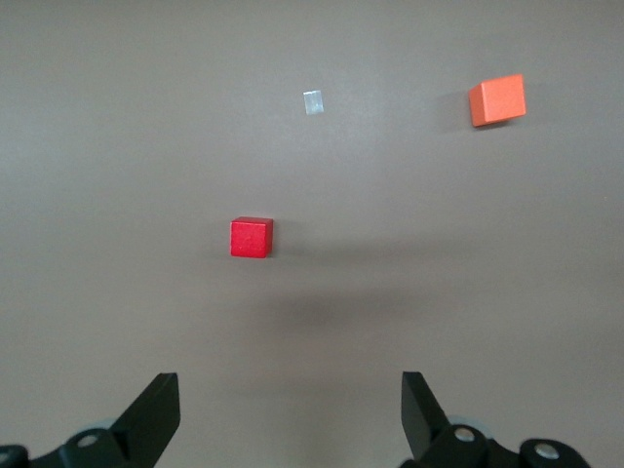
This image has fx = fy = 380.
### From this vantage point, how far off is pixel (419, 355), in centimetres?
57.3 cm

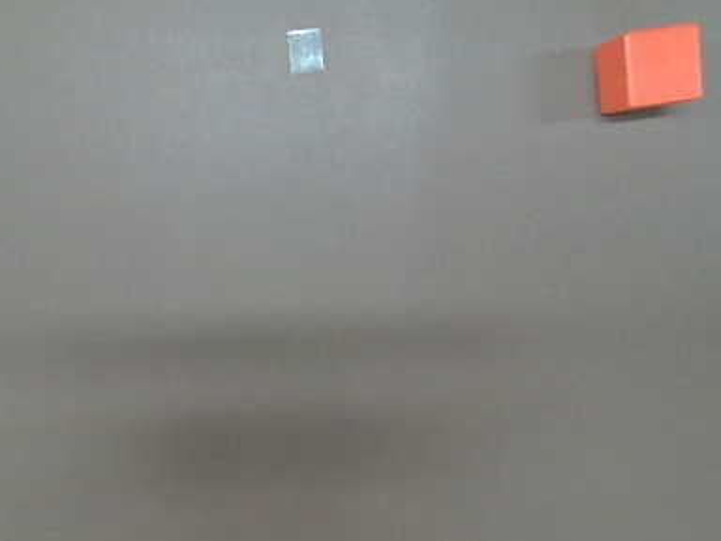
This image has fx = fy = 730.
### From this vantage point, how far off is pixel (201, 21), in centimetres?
52.2 cm

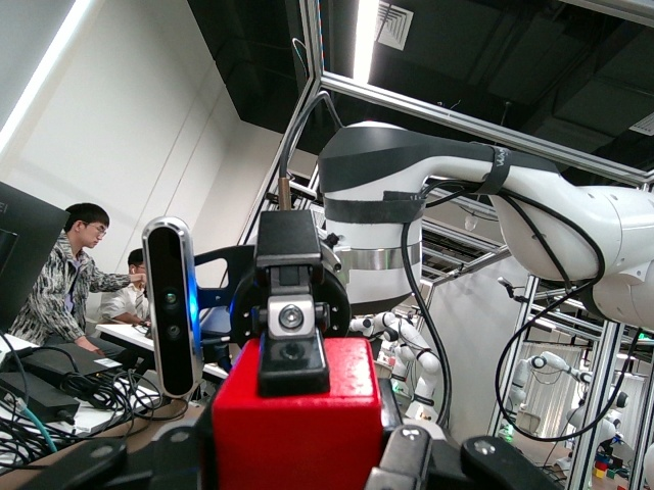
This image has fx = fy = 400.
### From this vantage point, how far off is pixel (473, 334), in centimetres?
235.1 cm

